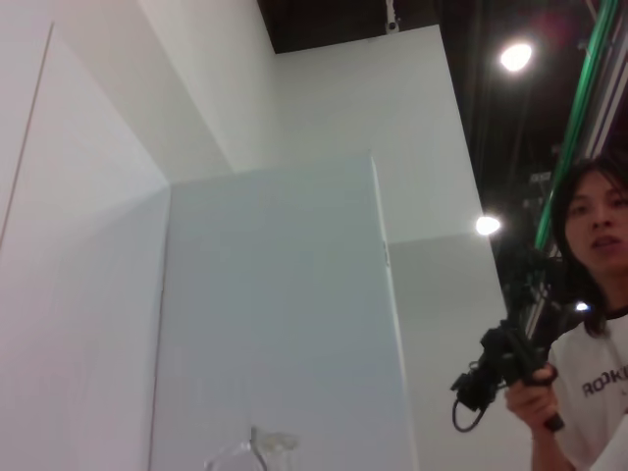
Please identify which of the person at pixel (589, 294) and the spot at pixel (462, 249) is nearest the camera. the person at pixel (589, 294)
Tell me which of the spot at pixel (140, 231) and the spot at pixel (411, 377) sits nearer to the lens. the spot at pixel (140, 231)
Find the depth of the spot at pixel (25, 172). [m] 0.71 m
